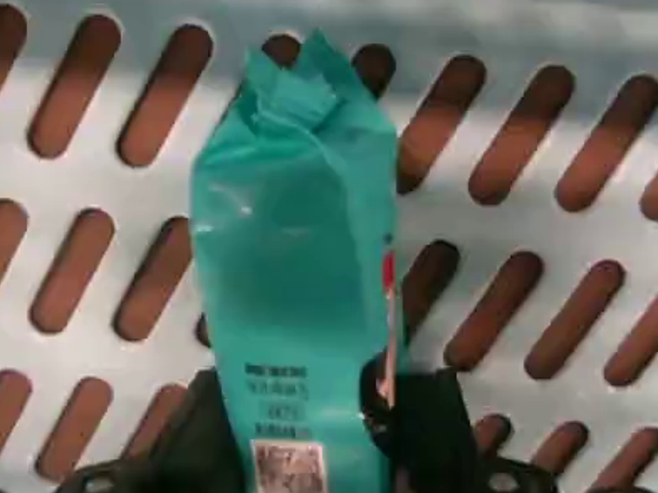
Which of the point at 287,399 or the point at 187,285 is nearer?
the point at 287,399

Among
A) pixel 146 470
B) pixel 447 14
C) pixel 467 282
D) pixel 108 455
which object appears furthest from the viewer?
pixel 108 455

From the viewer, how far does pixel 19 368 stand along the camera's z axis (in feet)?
0.597

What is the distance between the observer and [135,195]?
6.51 inches

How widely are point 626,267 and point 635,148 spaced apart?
0.103ft

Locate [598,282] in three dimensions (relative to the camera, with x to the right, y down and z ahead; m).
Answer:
(0.071, 0.009, 0.167)

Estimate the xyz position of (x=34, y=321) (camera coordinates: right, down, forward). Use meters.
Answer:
(-0.077, 0.019, 0.177)

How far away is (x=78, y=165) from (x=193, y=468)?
88 mm

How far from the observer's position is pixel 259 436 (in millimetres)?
119

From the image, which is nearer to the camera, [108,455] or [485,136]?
[485,136]

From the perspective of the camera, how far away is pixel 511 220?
0.163 metres

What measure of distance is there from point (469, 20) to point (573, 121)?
36 mm

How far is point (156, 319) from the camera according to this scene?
0.176m

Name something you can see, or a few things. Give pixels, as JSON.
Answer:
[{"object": "potato chips", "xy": [304, 277]}]

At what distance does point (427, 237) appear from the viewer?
0.165 m

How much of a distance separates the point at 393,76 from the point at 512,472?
92mm

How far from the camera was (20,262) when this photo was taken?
172mm

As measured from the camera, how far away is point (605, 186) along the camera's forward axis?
15.9cm
